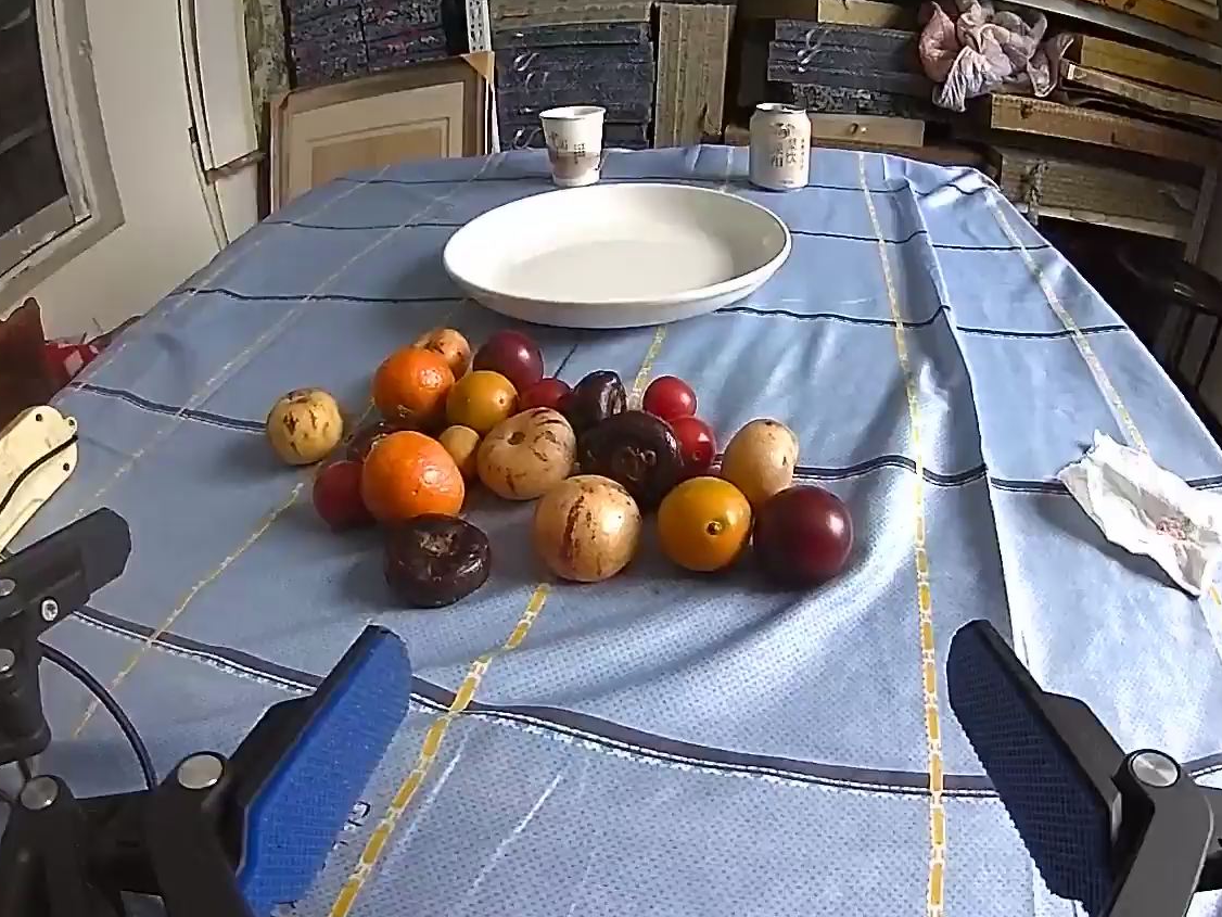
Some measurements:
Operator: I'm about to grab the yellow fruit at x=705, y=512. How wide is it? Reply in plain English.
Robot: Around 0.037 m, I'd say.
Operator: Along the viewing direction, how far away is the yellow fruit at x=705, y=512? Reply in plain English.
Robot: It's roughly 0.252 m from the lens.
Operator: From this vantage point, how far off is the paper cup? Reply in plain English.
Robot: About 0.656 m from the camera.
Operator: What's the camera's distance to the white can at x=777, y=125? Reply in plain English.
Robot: Close to 0.629 m.
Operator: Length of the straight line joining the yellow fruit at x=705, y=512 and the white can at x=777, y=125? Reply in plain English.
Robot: I get 0.523 m.
